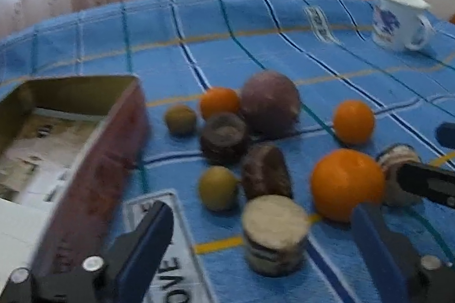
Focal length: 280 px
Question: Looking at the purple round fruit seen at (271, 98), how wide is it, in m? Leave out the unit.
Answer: 0.045

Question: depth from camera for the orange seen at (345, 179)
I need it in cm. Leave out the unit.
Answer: 14.9

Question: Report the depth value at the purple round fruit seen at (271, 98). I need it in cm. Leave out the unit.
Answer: 20.1

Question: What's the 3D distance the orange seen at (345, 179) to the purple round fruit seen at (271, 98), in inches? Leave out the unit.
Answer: 3.2

